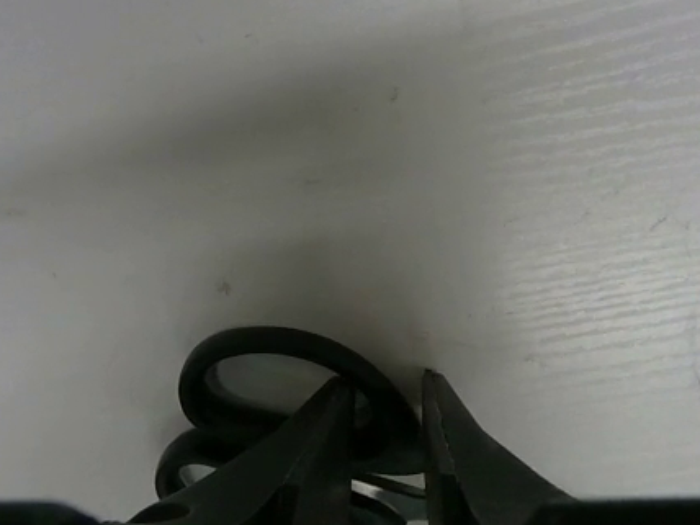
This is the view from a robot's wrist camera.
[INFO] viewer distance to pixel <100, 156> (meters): 0.13
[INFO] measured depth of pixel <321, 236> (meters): 0.14
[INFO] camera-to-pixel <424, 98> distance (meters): 0.12
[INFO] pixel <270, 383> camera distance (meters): 0.15
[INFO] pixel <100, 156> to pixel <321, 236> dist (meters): 0.05
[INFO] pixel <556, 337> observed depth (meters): 0.14
